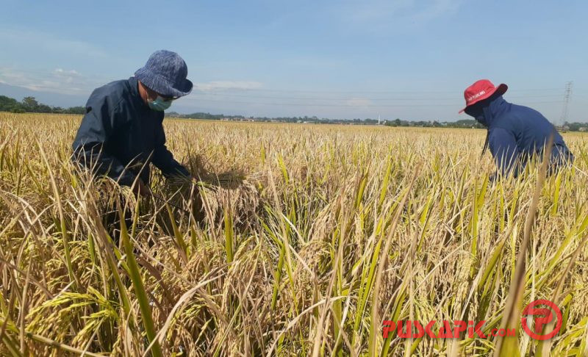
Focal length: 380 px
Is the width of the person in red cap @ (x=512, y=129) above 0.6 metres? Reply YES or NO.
NO.
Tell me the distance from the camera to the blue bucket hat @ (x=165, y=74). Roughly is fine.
1.8 metres.
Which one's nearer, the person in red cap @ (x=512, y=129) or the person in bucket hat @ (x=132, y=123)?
The person in bucket hat.
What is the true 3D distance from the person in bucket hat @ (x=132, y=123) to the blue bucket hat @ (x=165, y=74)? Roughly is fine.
0.3 metres.
